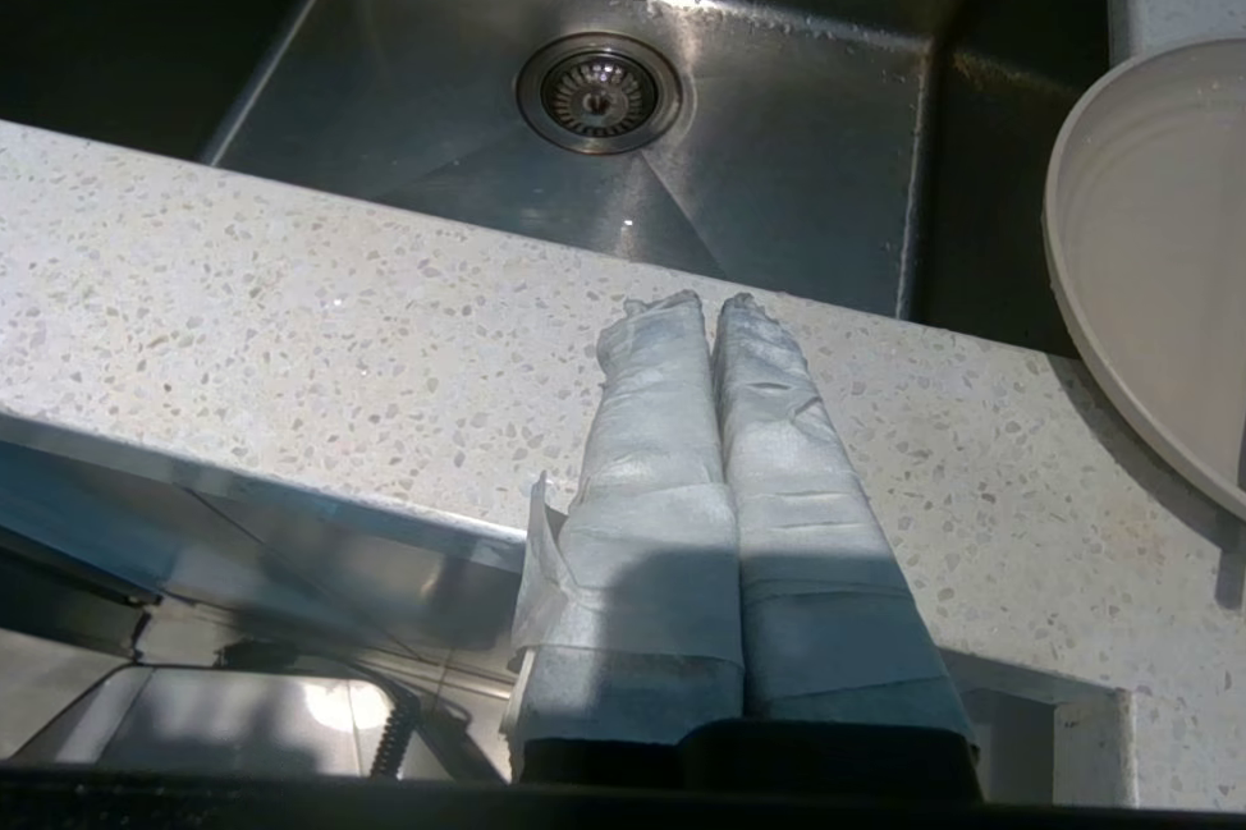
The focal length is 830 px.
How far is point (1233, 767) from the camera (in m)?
0.222
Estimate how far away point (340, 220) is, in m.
0.289
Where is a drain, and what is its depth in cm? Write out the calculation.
Position in the image: (596, 79)
Opposite edges: (517, 93), (679, 93)
Size in the image = 679 - 517 = 162 px
Physical size ≈ 11.9 cm
Depth = focal length · physical size / size in the image = 830 · 11.9 / 162 = 61.0 cm
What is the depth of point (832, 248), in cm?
53.5
